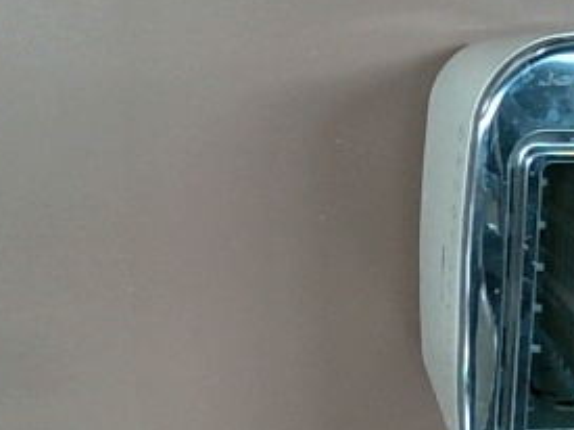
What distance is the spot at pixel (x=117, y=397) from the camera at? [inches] about 22.7 in
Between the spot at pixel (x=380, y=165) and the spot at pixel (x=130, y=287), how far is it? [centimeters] about 18.9 cm
